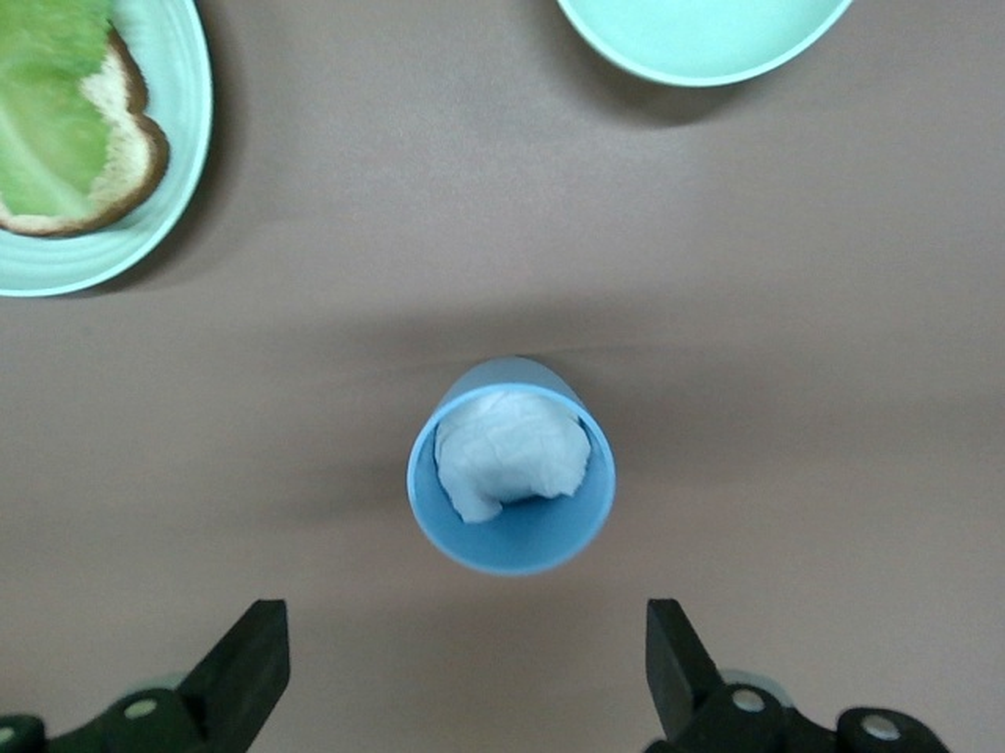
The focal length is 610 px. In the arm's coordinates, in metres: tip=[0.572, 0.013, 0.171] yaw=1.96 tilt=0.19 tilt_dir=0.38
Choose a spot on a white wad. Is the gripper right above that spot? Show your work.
White wad: pixel (509, 455)
Going straight down, the gripper lands at: (483, 464)
Error right in the image ≈ 0.012 m
Error up in the image ≈ 0.004 m
Image right, in the arm's axes = (cos(yaw), sin(yaw)) = (cos(1.96), sin(1.96)) = (-0.379, 0.925)
Image up, in the arm's axes = (-sin(yaw), cos(yaw)) = (-0.925, -0.379)
Move = error right × image right + error up × image up = 0.012 × (-0.379, 0.925) + 0.004 × (-0.925, -0.379) = (-0.008, 0.010) m
New position = tip + move = (0.572, 0.013) + (-0.008, 0.010) = (0.564, 0.023) m
Length of the move = √((-0.008)² + 0.010²) = 0.013 m
Lined up (within 0.02 m)? 0.013 < 0.02, so yes
